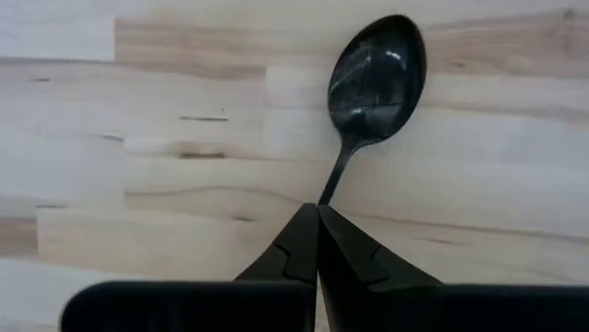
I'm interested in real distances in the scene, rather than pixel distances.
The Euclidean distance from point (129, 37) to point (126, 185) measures 0.087 metres.
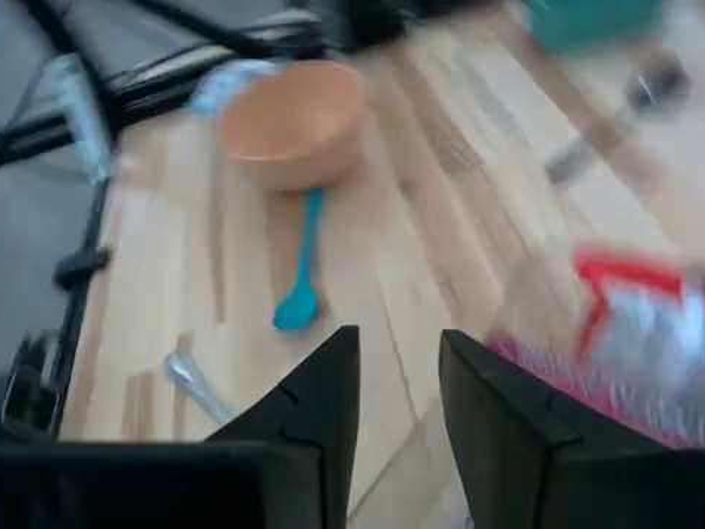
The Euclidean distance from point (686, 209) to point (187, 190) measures 0.477 metres.
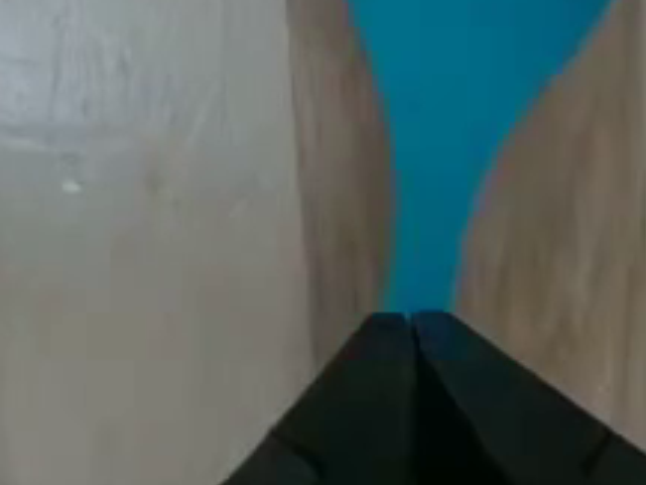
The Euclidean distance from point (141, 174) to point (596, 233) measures 0.061 metres.
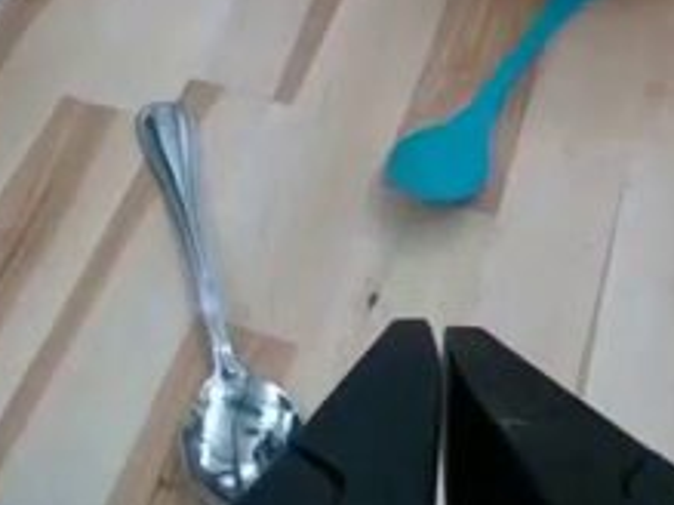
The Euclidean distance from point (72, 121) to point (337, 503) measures 0.346 metres.
